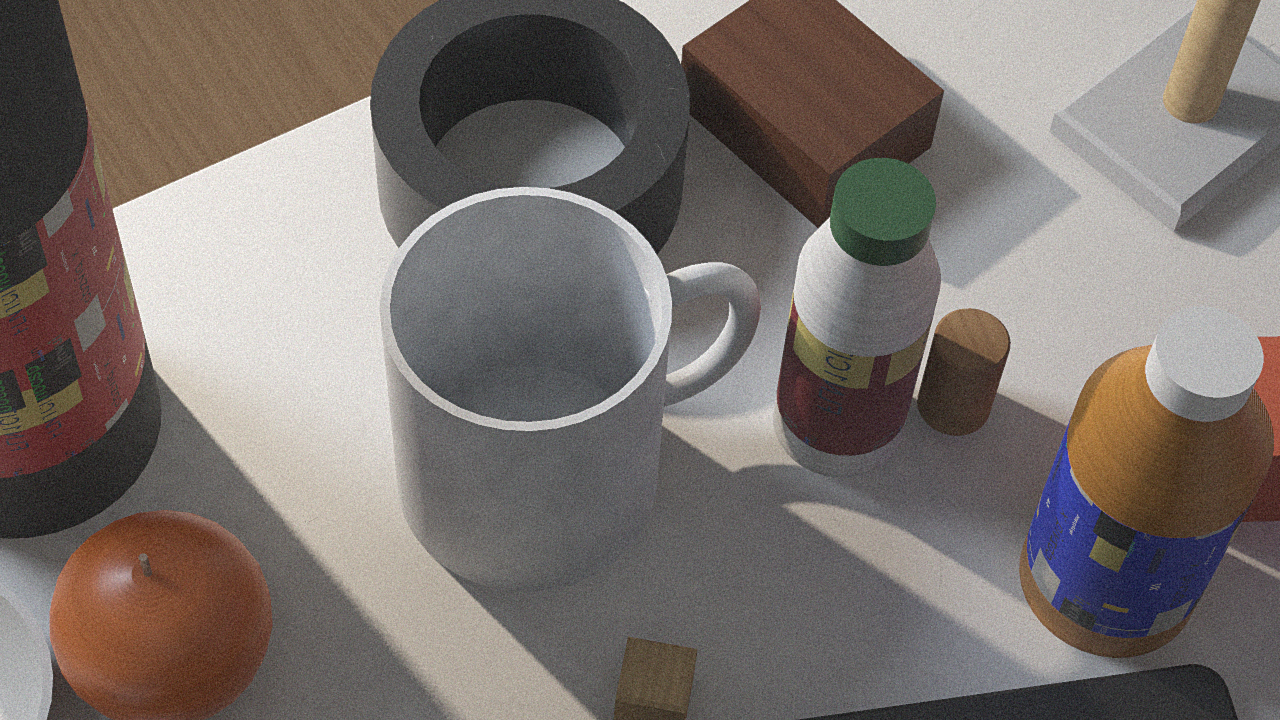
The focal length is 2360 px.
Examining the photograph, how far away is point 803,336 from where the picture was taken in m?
0.73

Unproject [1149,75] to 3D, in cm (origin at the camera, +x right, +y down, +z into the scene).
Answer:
(18.7, -10.4, 86.8)

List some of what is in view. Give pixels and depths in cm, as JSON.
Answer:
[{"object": "bottle", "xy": [1149, 486], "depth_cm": 67.5}, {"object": "block", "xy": [654, 681], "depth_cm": 72.4}]

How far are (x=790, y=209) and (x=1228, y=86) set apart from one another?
169mm

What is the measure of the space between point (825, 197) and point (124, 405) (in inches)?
9.91

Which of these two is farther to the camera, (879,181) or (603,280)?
(603,280)

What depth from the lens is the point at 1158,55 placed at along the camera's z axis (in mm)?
873

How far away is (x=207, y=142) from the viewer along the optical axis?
2.03 meters

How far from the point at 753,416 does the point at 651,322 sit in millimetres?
86

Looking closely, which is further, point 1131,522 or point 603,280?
point 603,280

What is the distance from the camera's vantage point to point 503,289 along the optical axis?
0.76 meters

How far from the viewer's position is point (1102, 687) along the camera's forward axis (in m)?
0.74

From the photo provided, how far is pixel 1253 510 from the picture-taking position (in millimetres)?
780

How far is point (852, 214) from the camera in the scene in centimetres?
69.0

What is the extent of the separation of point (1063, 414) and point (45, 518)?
34.0 centimetres

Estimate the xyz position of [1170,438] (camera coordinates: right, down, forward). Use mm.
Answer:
(150, 22, 667)

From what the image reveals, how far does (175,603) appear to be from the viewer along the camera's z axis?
27.18 inches

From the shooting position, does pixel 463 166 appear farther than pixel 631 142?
Yes
